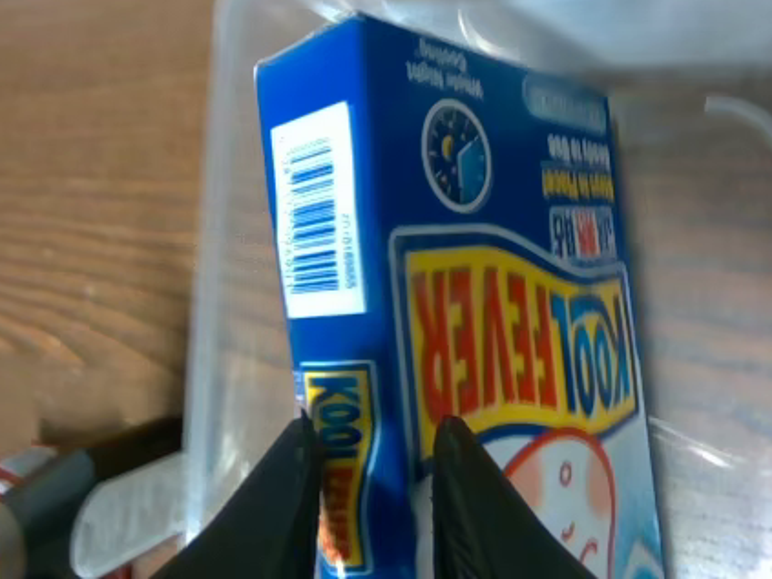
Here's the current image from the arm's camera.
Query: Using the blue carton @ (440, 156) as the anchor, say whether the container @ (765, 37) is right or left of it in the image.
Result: Right.
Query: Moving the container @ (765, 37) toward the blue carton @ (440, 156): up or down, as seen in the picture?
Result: Down.
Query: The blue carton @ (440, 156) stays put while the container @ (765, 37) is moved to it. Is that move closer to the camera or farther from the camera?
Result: Closer.
